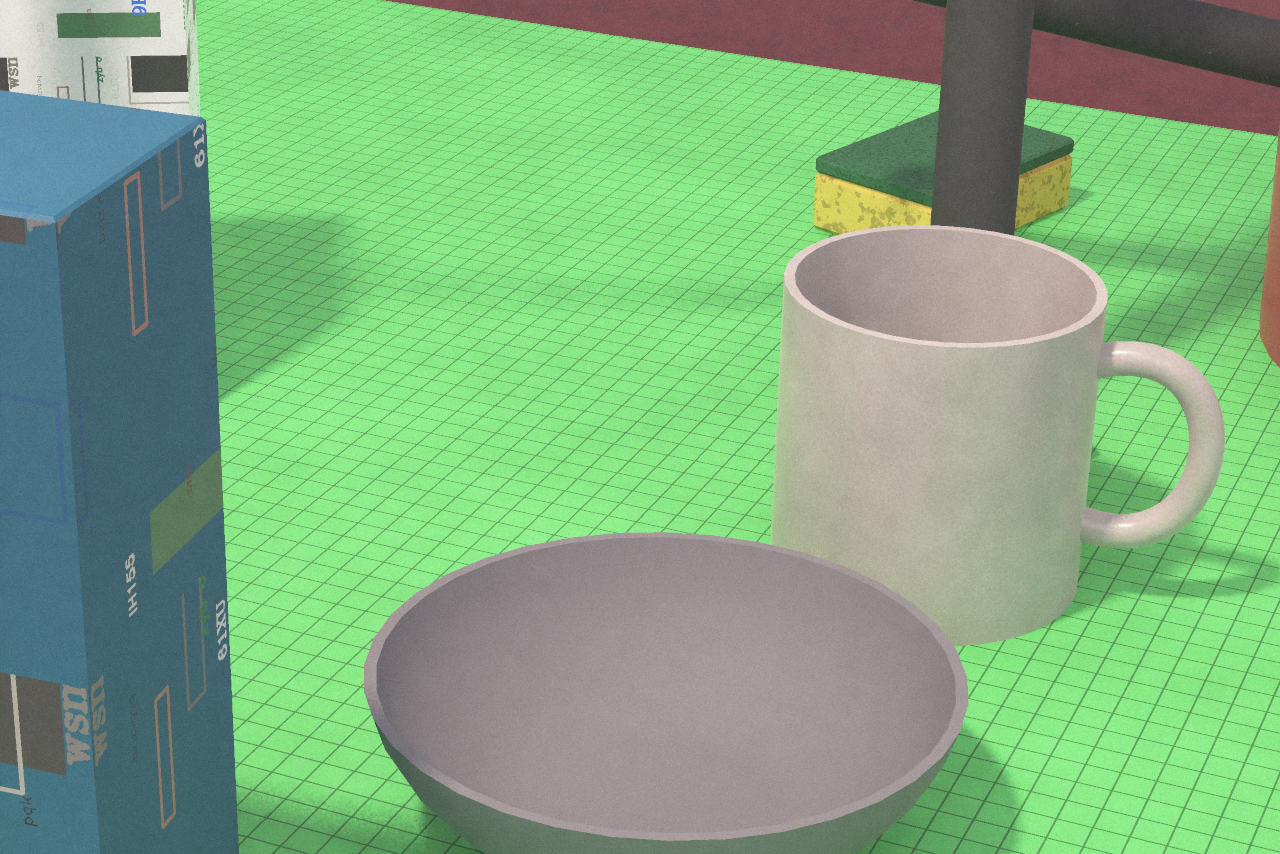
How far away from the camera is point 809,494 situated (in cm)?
76.5

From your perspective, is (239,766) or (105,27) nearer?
(239,766)

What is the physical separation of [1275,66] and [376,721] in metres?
0.434

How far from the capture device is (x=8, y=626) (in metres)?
0.526

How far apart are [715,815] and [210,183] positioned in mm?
490

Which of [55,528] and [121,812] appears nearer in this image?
[55,528]

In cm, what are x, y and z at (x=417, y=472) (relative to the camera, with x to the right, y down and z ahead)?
(-7.0, 1.4, 85.5)

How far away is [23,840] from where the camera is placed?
1.796ft

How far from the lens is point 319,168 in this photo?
1.104m

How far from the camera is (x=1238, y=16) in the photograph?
0.918m

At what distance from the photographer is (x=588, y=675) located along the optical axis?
2.360 feet

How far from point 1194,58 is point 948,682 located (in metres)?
0.332

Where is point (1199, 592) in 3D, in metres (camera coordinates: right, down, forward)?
(0.163, 0.048, 0.797)

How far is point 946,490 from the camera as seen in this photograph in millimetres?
743

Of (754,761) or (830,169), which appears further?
(830,169)

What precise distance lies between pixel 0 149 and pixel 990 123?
40.0 cm

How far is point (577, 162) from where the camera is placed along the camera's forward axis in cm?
111.8

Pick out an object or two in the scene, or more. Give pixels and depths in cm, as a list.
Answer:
- mug (961, 424): 73.5 cm
